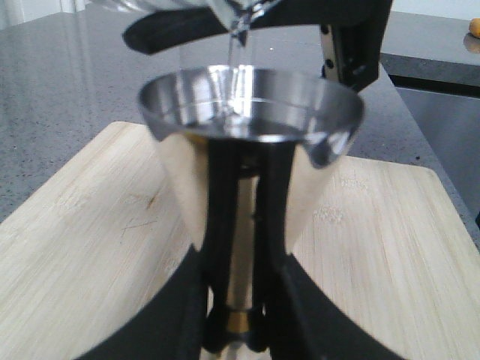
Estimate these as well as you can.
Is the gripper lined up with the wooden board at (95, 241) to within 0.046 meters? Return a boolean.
false
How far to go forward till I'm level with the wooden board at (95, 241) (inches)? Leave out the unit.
3.2
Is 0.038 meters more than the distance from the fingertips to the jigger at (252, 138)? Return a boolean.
false
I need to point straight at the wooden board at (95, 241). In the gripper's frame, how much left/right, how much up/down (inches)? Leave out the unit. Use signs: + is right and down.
(-3.1, 1.6)
